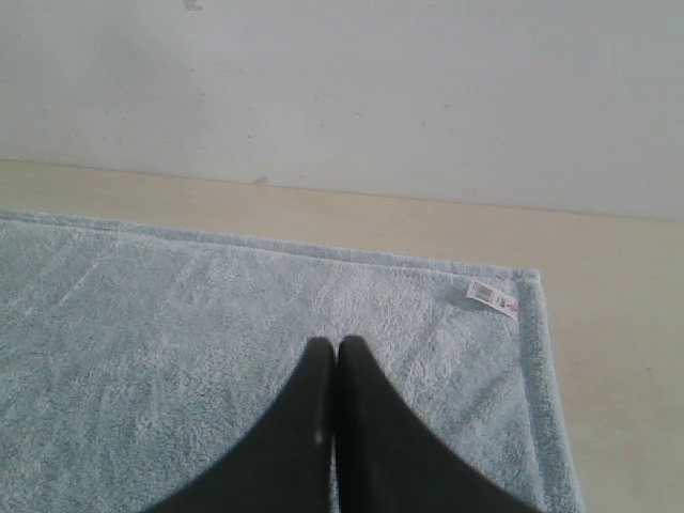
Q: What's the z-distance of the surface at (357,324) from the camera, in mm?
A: It's 445 millimetres away.
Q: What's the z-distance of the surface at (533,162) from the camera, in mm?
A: It's 638 millimetres away.
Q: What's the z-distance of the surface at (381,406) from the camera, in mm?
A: It's 86 millimetres away.
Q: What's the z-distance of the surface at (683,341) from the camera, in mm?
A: It's 444 millimetres away.
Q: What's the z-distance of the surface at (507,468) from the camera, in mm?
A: It's 323 millimetres away.
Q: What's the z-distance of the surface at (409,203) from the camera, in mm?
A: It's 675 millimetres away.
